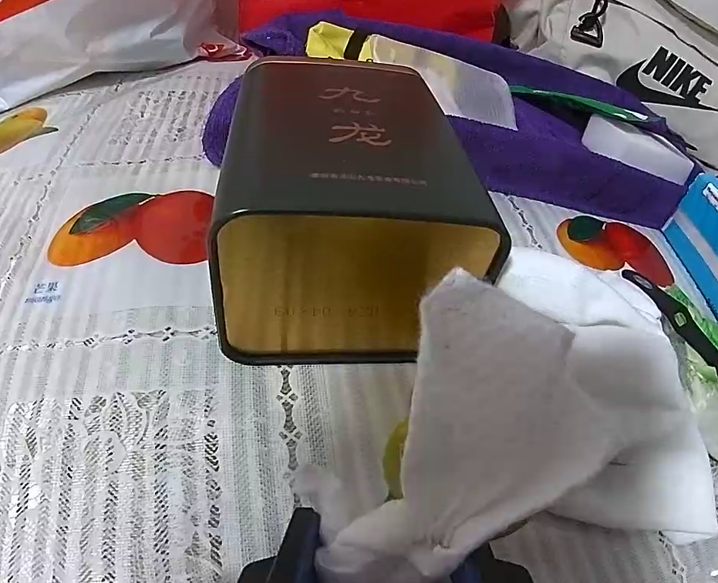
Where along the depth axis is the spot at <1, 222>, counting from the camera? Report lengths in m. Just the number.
0.190
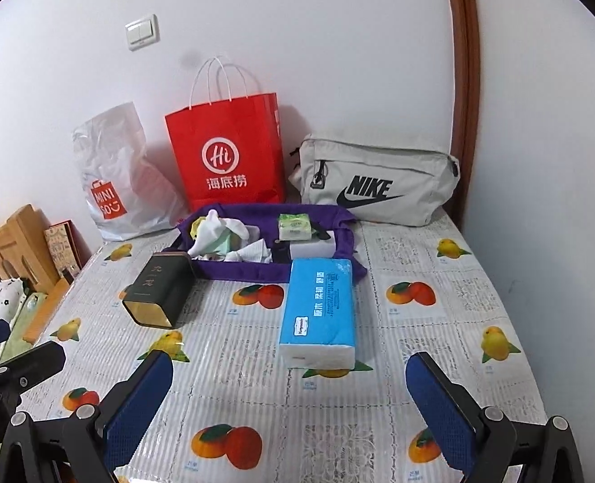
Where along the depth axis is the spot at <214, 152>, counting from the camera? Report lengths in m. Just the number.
0.565
